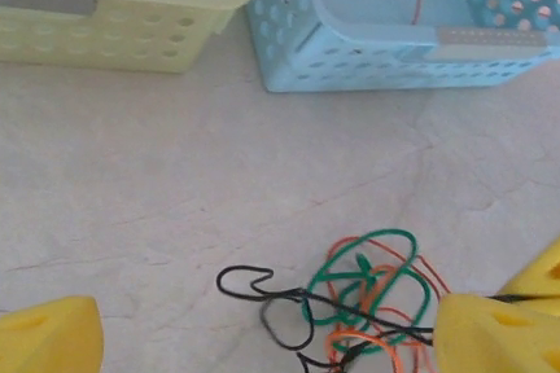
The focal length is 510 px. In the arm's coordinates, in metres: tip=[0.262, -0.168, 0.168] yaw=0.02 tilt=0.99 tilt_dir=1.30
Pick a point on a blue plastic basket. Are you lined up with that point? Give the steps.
Blue plastic basket: at (508, 5)
Going straight down, the gripper lands at: (127, 361)
Error right in the image ≈ 0.235 m
Error up in the image ≈ 0.233 m
Image right, in the arm's axes = (cos(yaw), sin(yaw)) = (cos(0.02), sin(0.02)) = (1.000, 0.020)
Image up, in the arm's axes = (-sin(yaw), cos(yaw)) = (-0.020, 1.000)
Move = error right * image right + error up * image up = 0.235 * (1.000, 0.020) + 0.233 * (-0.020, 1.000) = (0.230, 0.238) m
Goal = tip + move = (0.262, -0.168) + (0.230, 0.238) = (0.492, 0.070) m
Distance to move = sqrt(0.230^2 + 0.238^2) = 0.331 m
Lined up (within 0.02 m)? 0.331 >= 0.02, so no
